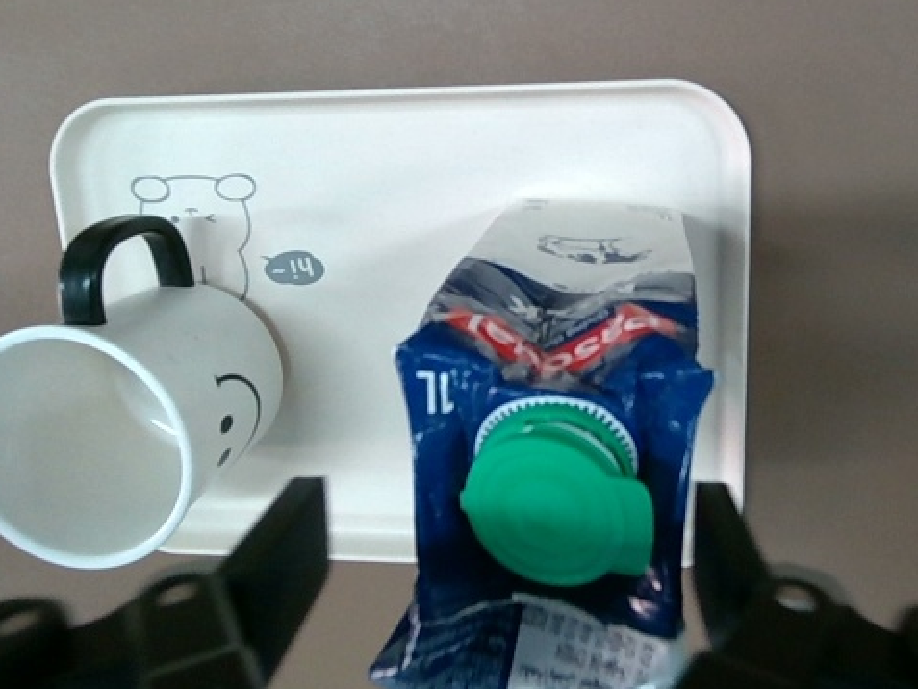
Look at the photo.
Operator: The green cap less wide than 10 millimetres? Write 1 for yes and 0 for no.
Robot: 0
